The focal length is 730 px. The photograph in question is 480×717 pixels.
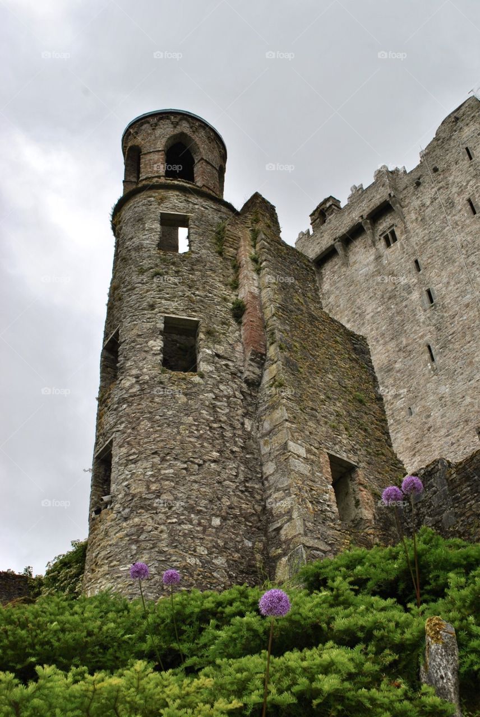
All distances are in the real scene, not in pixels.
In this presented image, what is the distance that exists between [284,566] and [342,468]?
2484 millimetres

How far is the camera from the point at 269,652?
4.36 metres

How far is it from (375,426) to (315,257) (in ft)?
69.6

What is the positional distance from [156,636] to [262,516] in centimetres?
313

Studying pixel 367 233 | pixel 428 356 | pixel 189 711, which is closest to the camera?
pixel 189 711

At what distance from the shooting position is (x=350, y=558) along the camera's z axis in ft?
24.6

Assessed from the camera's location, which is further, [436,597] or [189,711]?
[436,597]

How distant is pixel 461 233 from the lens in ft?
83.3

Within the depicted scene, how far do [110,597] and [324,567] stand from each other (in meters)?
2.18

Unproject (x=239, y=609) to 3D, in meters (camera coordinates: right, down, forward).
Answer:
(0.00, 2.25, 6.49)

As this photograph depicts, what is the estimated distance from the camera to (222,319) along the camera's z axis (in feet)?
37.1

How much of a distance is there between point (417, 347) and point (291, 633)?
1989cm

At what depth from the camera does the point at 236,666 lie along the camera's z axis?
196 inches

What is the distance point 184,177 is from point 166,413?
749 cm

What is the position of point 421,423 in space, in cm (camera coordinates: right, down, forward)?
(580, 206, 2316)

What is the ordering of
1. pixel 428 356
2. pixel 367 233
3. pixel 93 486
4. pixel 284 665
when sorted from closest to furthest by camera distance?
1. pixel 284 665
2. pixel 93 486
3. pixel 428 356
4. pixel 367 233

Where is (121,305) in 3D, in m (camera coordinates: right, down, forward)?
(-1.85, -0.83, 11.41)

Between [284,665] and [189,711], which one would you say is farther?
[284,665]

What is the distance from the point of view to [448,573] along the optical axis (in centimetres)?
657

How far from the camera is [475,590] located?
5.89 metres

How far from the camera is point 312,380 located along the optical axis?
11086mm

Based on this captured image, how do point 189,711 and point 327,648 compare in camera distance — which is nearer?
point 189,711

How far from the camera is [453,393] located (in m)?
22.6
